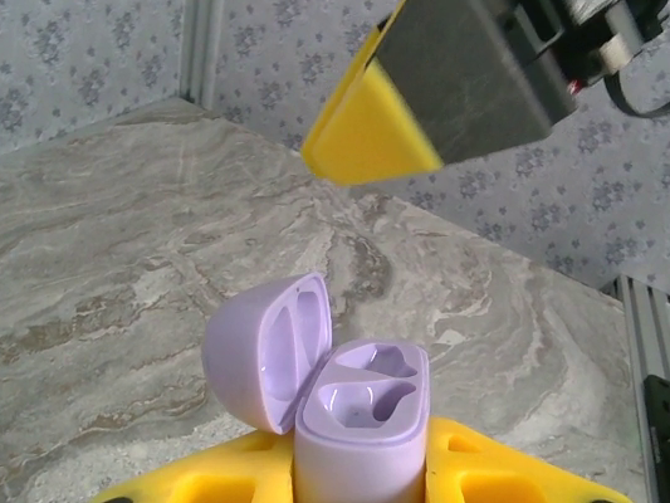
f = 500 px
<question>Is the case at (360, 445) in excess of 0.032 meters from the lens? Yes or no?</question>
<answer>yes</answer>
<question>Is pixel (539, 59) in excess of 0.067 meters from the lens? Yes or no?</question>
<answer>yes</answer>
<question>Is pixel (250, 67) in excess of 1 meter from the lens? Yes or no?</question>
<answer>no</answer>
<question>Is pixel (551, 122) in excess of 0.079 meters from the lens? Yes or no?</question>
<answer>yes</answer>
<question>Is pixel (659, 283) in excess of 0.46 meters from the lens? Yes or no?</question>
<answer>yes</answer>
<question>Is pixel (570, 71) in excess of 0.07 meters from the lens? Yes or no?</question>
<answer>yes</answer>
